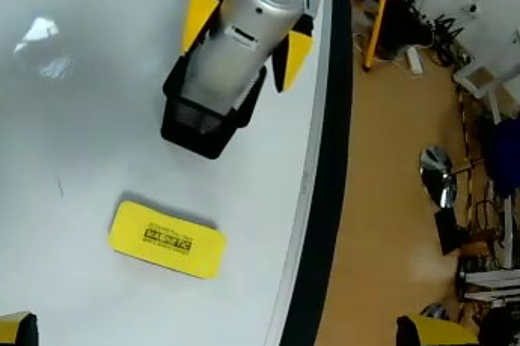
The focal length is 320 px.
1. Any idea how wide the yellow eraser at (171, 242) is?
4.6 cm
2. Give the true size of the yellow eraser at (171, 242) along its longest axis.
10.6 cm
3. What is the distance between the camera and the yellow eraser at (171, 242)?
29.5 cm
